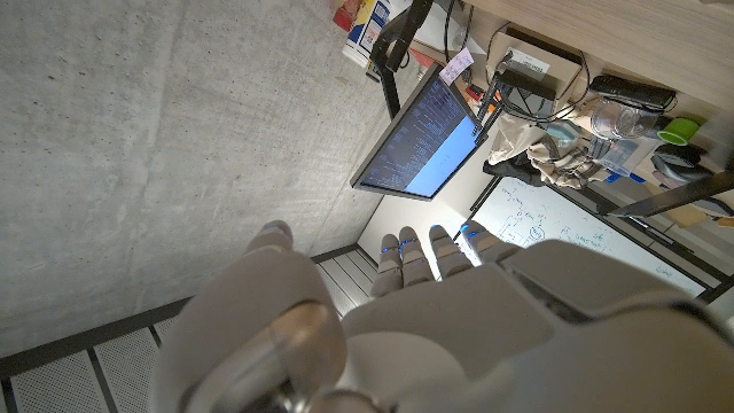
(1) Can you estimate how far the monitor at (427, 140) is from the spot at (366, 86)? Tell me briefly.
Solution: The 3D distance between the spot at (366, 86) and the monitor at (427, 140) comes to 83.1 centimetres.
(2) In the actual world, the spot at (307, 137) is how far from the spot at (130, 347)? Tell me briefly.
Solution: A string stretched from the spot at (307, 137) to the spot at (130, 347) would measure 118.3 centimetres.
(3) What's the camera's distance to the monitor at (427, 140)? Tell me briefly.
Solution: In camera coordinates, the monitor at (427, 140) has a depth of 82.0 centimetres.
(4) I'm checking: the spot at (180, 172) further than 50 centimetres from the camera?
Solution: Yes
